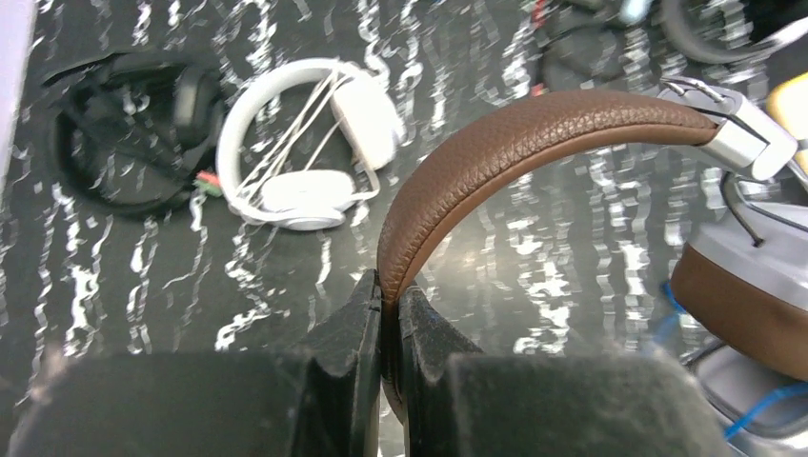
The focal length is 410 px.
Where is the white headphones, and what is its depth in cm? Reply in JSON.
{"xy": [307, 197], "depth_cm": 38.3}
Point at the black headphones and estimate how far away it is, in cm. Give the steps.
Pixel: (164, 70)
Edge pixels: (49, 140), (219, 130)
Size in pixels = √((219 − 49)² + (140 − 130)²) = 170 px
Actual size ≈ 16.9 cm
Distance from the camera = focal length × actual size ÷ size in pixels = 410 × 16.9 ÷ 170 = 40.8 cm
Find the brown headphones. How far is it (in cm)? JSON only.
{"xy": [559, 124], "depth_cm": 10.5}
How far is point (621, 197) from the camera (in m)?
0.487
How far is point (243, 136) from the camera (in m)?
0.459
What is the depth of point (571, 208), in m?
0.480
